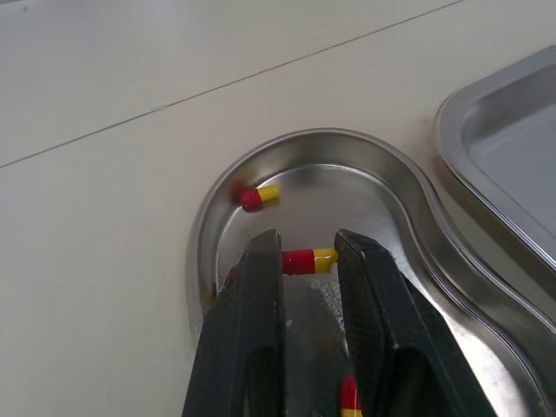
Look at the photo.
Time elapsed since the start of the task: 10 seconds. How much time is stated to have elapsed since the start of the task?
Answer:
The stated elapsed time is 10 seconds.
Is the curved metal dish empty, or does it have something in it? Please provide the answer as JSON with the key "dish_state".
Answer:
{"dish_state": "has something in it"}
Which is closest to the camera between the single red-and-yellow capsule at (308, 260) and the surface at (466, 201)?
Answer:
the single red-and-yellow capsule at (308, 260)
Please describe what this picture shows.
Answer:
Black gripper fingers are positioned around a red-and-yellow capsule-like piece above a curved metal dish holding similar pieces, with a second metal tray beside it on a pale surface.
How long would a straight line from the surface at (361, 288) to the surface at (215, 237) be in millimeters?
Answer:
109 millimetres
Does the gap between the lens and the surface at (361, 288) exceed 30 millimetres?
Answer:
yes
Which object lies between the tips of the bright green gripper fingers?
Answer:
The gripper fingers are black rather than green, and a red-and-yellow capsule-like piece lies between their tips.
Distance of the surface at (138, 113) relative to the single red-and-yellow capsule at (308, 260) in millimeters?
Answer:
198 millimetres
